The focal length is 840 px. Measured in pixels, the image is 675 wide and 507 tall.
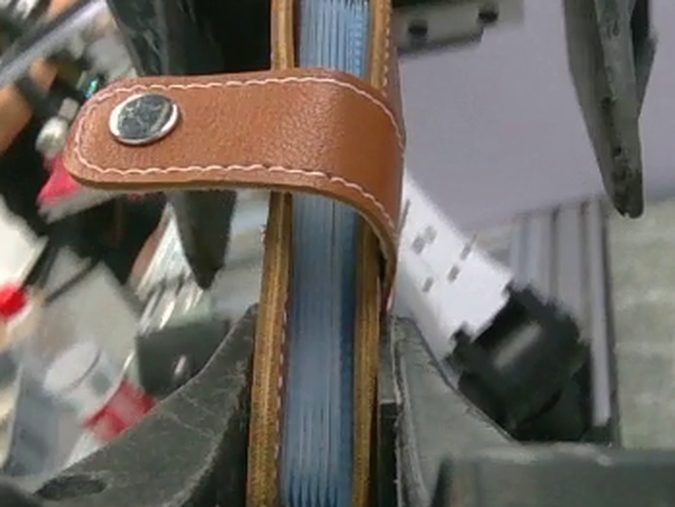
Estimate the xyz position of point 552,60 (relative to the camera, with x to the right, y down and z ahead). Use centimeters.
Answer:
(19.4, -17.4, 74.3)

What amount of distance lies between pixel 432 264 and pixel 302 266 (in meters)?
0.432

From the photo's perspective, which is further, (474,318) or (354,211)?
(474,318)

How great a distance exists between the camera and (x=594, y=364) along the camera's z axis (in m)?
0.678

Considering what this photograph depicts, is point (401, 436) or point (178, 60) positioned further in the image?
point (178, 60)

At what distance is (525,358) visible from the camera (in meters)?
0.539

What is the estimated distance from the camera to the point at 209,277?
0.185 metres

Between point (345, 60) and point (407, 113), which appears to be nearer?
point (345, 60)

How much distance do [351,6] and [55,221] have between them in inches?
59.45

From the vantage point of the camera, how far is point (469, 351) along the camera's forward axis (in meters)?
0.541

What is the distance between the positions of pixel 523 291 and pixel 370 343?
1.486ft

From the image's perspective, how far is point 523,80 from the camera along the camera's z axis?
2.496 feet

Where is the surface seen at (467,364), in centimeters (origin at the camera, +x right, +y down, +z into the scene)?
(8.4, 7.1, 53.9)

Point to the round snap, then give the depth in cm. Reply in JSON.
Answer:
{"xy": [144, 117], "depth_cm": 11.5}

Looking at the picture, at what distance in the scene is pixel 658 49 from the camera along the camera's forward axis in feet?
2.322

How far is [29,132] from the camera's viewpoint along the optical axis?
58.79 inches

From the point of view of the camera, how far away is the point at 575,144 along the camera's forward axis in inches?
31.45

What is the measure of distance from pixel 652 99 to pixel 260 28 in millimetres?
601
